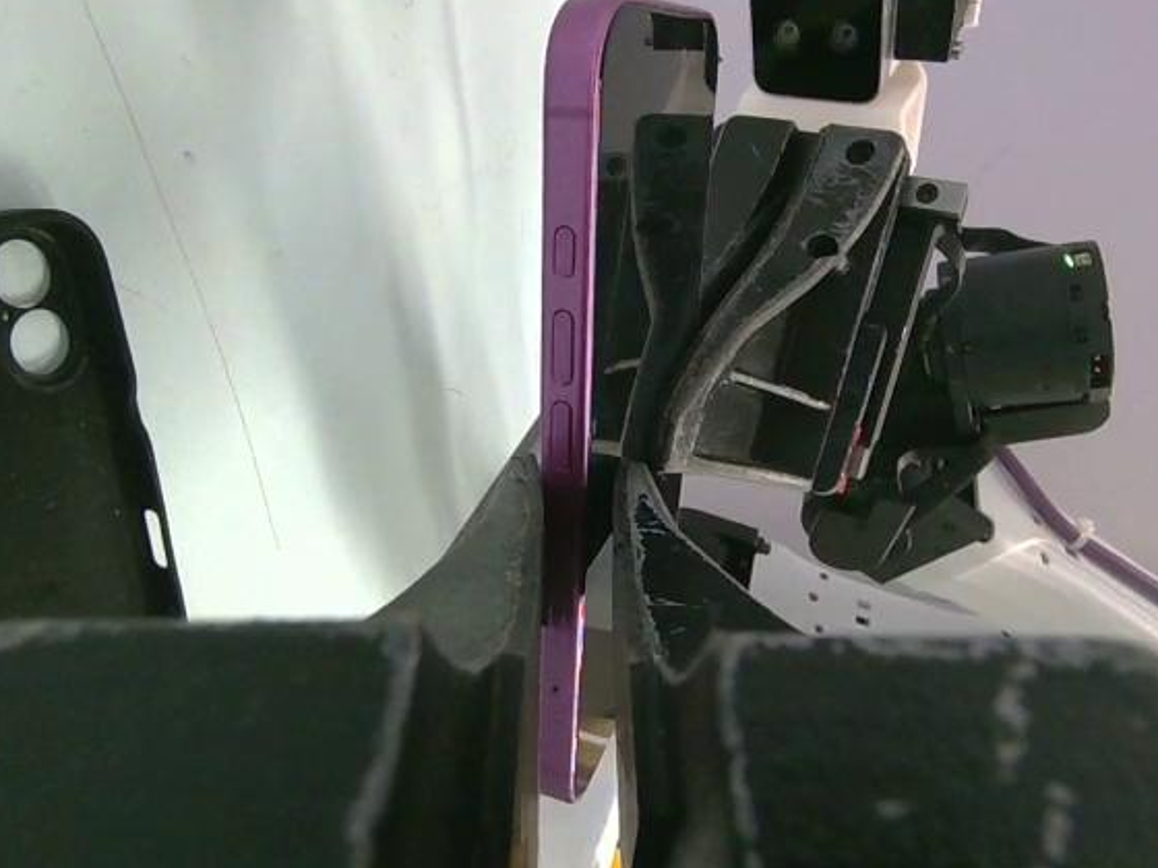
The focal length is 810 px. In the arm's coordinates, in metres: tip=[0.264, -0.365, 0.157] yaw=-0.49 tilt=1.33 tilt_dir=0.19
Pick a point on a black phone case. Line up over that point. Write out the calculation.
Black phone case: pixel (42, 486)
Going straight down, the gripper lands at: (3, 412)
Offset right in the image ≈ 0.007 m
Offset up in the image ≈ -0.021 m
Image right, in the arm's axes = (cos(yaw), sin(yaw)) = (cos(-0.49), sin(-0.49)) = (0.882, -0.471)
Image up, in the arm's axes = (-sin(yaw), cos(yaw)) = (0.471, 0.882)
Move = offset right · image right + offset up · image up = 0.007 · (0.882, -0.471) + (-0.021) · (0.471, 0.882) = (-0.004, -0.022) m
Target = tip + move = (0.264, -0.365) + (-0.004, -0.022) = (0.260, -0.387) m
Length of the move = √((-0.004)² + (-0.022)²) = 0.022 m
Lined up to begin with (within 0.02 m)? 0.022 ≥ 0.02, so no
